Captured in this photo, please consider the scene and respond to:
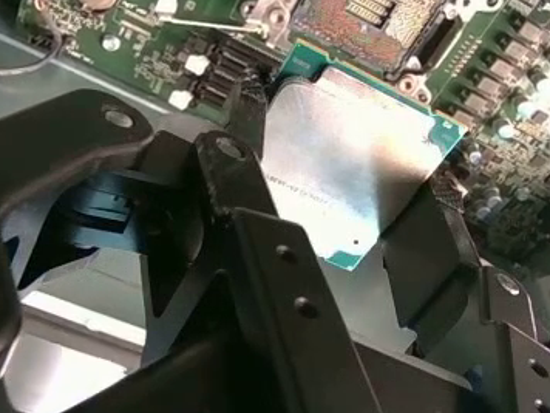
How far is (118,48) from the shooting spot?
0.968ft

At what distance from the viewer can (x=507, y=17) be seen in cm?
27.4

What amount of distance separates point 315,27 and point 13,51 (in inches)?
5.55

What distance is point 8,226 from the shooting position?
80 millimetres

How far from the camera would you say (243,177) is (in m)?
0.109

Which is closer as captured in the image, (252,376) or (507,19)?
(252,376)

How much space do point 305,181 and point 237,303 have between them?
6.9cm

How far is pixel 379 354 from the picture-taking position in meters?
0.091

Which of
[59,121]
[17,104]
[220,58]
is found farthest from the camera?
[220,58]

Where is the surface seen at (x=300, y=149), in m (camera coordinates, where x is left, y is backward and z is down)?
(-0.006, -0.143, -0.013)

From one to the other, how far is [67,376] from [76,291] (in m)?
0.211

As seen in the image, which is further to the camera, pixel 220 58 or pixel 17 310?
pixel 220 58

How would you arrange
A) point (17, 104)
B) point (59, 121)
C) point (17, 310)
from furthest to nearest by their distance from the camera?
point (17, 104)
point (59, 121)
point (17, 310)

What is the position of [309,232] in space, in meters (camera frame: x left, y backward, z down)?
(-0.009, -0.158, 0.007)

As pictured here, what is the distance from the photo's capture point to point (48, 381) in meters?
0.372

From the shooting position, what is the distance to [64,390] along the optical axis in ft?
1.223

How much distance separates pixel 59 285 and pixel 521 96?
22.9 cm

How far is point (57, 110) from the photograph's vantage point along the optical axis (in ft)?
0.329

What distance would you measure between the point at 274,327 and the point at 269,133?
73 mm

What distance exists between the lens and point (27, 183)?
8.3 cm

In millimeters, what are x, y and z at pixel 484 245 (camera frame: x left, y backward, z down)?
(-123, -354, 23)

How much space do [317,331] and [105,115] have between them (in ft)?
0.180

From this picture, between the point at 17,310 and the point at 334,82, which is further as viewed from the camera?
the point at 334,82
